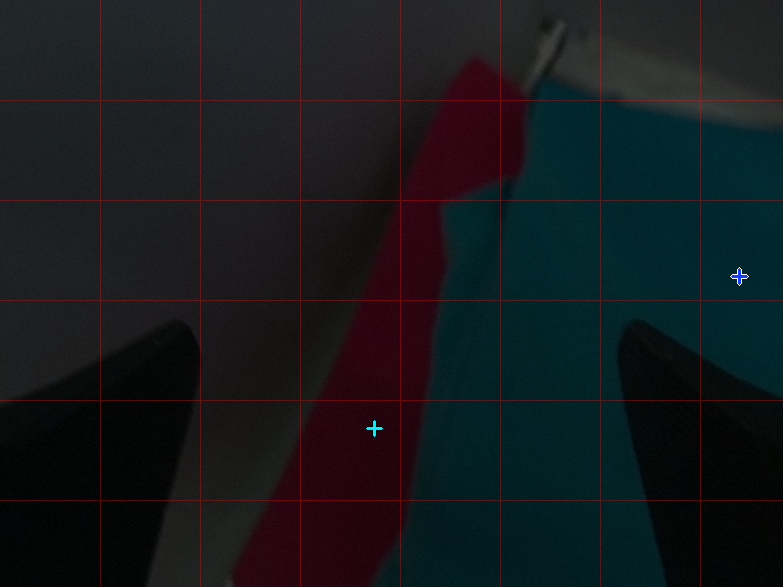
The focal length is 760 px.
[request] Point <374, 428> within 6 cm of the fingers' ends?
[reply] no
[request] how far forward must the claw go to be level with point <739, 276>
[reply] That'd be 5.4 cm.
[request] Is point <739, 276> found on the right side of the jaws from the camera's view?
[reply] yes
